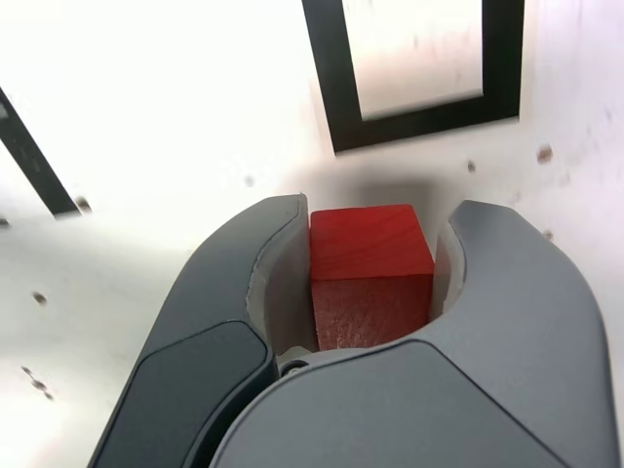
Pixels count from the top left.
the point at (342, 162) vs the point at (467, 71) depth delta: 1.2 in
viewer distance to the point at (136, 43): 7.4 in
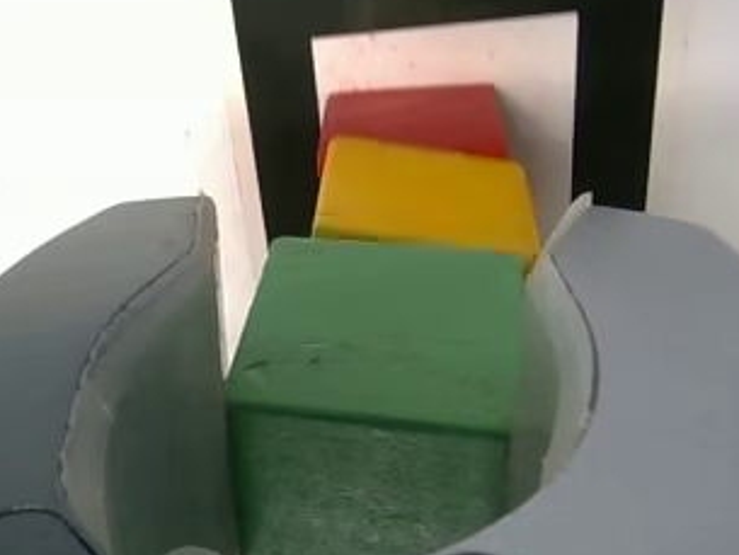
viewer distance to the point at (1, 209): 10.1 in
